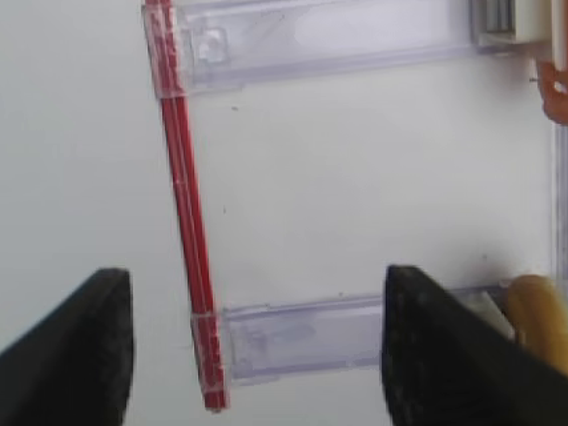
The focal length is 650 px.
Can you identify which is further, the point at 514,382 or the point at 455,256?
the point at 455,256

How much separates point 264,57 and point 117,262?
4.52 inches

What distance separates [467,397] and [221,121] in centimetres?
21.0

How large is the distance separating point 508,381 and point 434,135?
0.695 feet

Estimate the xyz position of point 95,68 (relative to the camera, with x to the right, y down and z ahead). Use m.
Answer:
(-0.080, -0.061, 0.269)

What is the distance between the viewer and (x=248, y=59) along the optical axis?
0.883 feet

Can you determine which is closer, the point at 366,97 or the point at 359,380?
the point at 366,97

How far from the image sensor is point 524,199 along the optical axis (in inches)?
11.53

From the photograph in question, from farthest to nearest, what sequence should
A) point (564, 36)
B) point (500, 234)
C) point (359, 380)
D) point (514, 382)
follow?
1. point (359, 380)
2. point (500, 234)
3. point (564, 36)
4. point (514, 382)

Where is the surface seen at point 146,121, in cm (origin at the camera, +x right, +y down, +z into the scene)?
(-5.9, -3.9, 27.7)

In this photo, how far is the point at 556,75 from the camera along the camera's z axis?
23.7 centimetres

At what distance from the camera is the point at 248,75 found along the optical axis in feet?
0.890

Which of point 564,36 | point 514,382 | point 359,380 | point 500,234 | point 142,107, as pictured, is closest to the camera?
point 514,382

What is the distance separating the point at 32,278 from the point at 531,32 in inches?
9.19

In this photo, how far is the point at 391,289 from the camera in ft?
0.376

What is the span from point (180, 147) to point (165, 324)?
3.39 inches

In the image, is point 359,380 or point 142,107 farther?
point 359,380

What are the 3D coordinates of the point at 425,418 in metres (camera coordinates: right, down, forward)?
(0.021, 0.030, 0.101)

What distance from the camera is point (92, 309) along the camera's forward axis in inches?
3.88

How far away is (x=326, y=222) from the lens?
0.295m

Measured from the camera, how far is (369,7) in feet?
0.864

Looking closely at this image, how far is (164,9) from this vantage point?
26.1 cm

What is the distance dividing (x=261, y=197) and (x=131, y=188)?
0.058 meters
